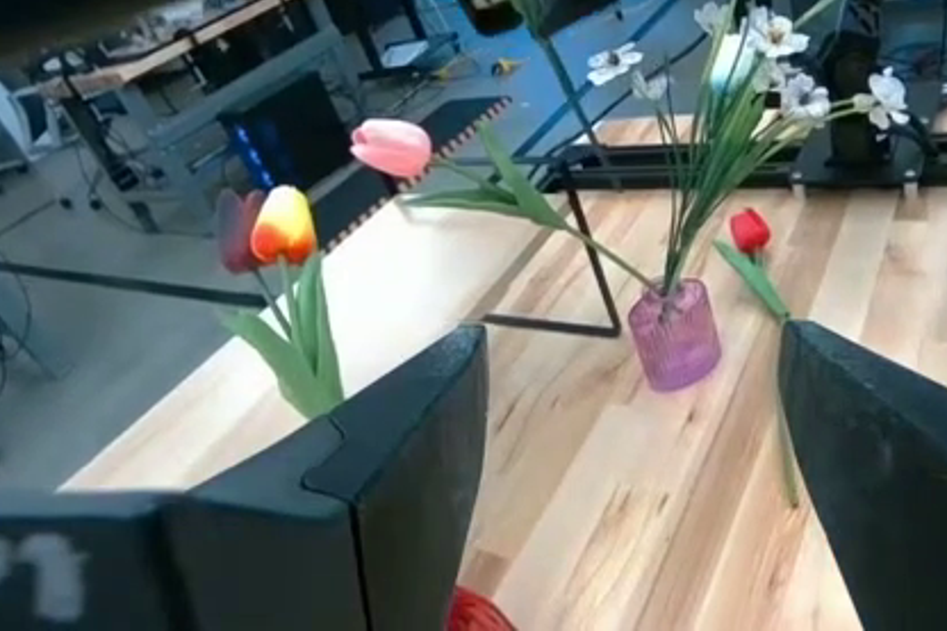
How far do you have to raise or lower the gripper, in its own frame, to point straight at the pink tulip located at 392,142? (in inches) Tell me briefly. Move 1.8 inches down.
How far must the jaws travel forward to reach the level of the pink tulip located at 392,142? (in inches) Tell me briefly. Close to 13.0 inches.
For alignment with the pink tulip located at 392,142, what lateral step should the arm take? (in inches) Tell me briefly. It's 4.6 inches to the left.
